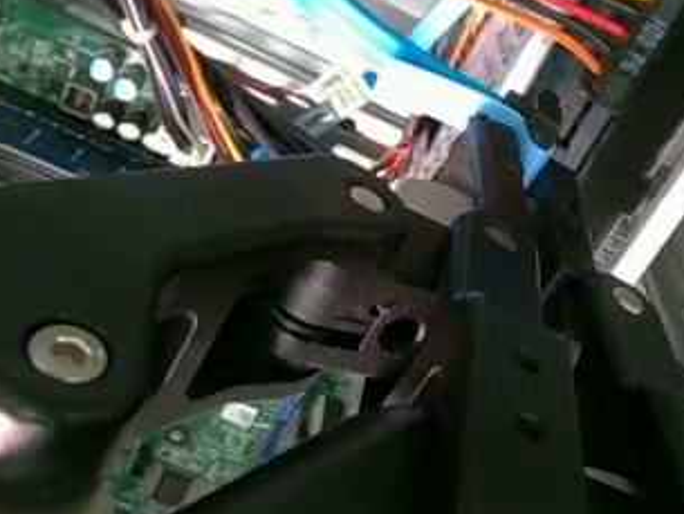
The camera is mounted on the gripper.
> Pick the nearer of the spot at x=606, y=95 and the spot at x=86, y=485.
spot at x=86, y=485
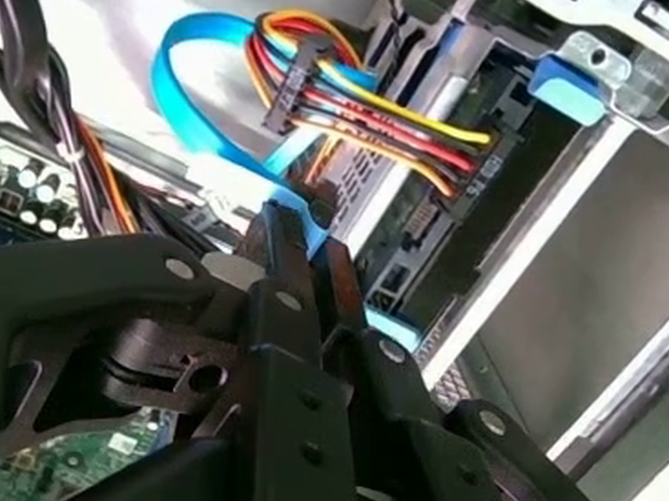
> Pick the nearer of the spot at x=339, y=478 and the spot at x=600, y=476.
spot at x=339, y=478
